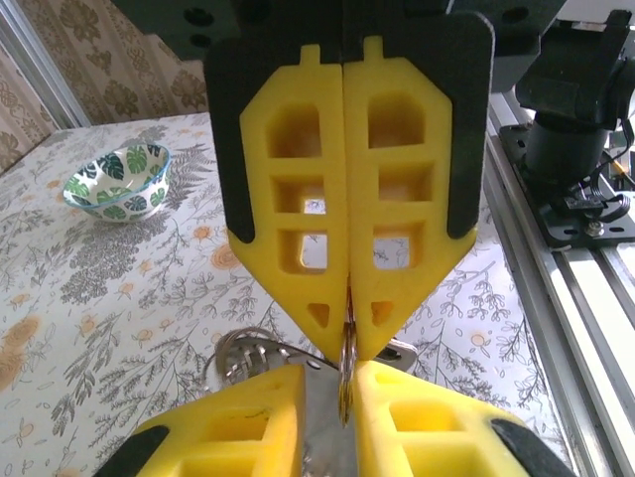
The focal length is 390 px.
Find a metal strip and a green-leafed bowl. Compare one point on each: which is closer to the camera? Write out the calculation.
Metal strip: pixel (21, 42), depth ~ 64.7 cm
Green-leafed bowl: pixel (104, 188), depth ~ 47.4 cm
Comparison: 47.4 < 64.7
Closer: green-leafed bowl
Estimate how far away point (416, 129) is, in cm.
7.7
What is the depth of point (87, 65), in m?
0.689
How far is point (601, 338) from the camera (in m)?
0.264
